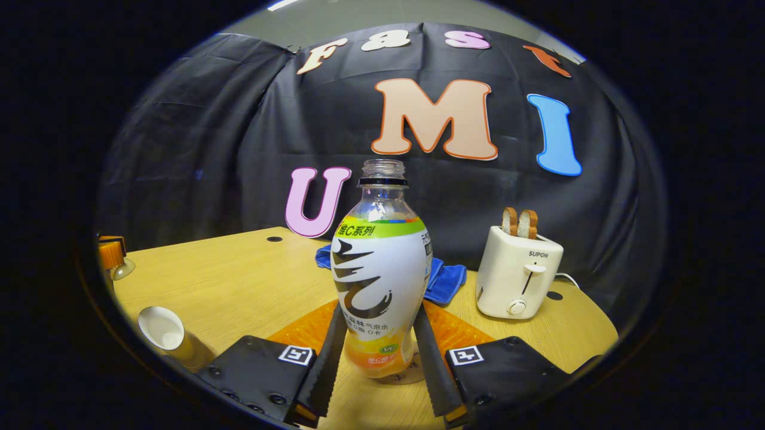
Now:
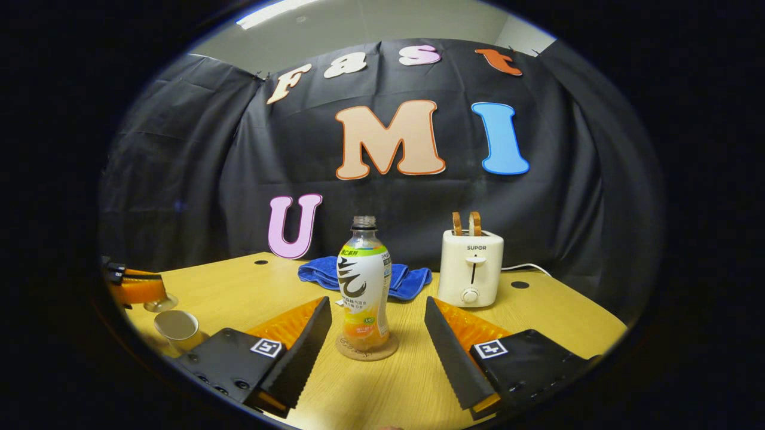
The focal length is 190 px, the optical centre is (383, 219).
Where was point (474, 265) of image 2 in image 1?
[531, 274]
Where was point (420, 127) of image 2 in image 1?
[472, 108]
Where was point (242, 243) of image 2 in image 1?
[257, 216]
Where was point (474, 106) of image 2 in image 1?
[530, 97]
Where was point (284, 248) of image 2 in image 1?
[302, 224]
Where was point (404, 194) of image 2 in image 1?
[448, 179]
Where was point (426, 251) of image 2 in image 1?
[466, 245]
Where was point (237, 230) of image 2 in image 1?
[253, 201]
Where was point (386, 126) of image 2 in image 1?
[434, 102]
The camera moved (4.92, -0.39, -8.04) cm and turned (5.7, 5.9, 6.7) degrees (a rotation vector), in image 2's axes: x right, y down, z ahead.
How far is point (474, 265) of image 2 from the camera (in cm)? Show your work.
Same point in image 1: (531, 274)
Lens distortion: too large to triangulate
Depth by eye ≈ 31.5 cm
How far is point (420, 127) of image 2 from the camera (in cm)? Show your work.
Same point in image 1: (472, 108)
Lens distortion: too large to triangulate
Depth by eye ≈ 55.5 cm
